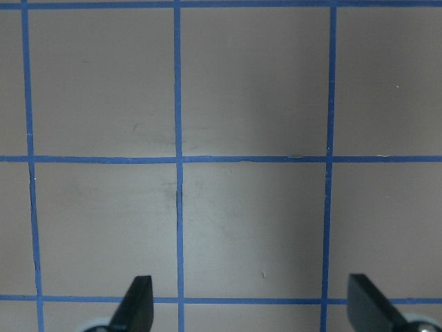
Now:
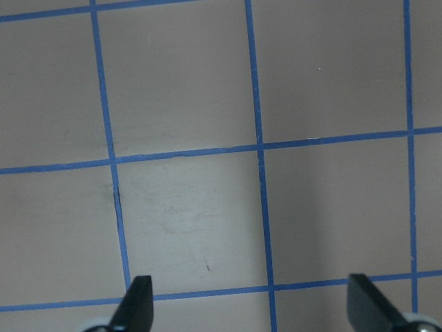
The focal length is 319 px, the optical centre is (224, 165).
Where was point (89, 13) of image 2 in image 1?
[172, 8]
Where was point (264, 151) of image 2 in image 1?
[333, 163]
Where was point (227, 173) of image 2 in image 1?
[293, 183]
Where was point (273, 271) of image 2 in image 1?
[328, 285]
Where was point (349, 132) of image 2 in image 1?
[420, 153]
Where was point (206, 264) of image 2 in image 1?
[262, 272]
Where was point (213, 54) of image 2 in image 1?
[292, 62]
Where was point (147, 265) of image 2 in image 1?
[202, 267]
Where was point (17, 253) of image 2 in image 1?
[71, 243]
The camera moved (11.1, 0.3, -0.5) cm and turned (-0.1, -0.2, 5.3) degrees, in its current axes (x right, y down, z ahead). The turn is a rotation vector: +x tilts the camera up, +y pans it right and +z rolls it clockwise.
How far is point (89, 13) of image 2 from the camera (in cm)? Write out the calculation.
Match in image 1: (172, 8)
Lens distortion: small
With the camera's turn undone = (172, 8) rotated by (0.1, 0.2, -5.3) degrees = (159, 13)
Parallax in x = 159 − 89 = 70 px
Pixels from centre = 159 − 224 = -65 px
Depth = (focal length × move right − pixels from centre × move ahead) / parallax = (319 × 11.1 − (-65) × (-0.5)) / 70 = (3540.9 − 32.5) / 70 = 3508.4 / 70 = 50.1 cm
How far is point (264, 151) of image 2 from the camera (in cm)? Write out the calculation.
Match in image 1: (333, 163)
Lens distortion: small
With the camera's turn undone = (333, 163) rotated by (0.1, 0.2, -5.3) degrees = (334, 152)
Parallax in x = 334 − 264 = 70 px
Pixels from centre = 334 − 224 = 110 px
Depth = (focal length × move right − pixels from centre × move ahead) / parallax = (319 × 11.1 − 110 × (-0.5)) / 70 = (3540.9 − (-55)) / 70 = 3595.9 / 70 = 51.4 cm
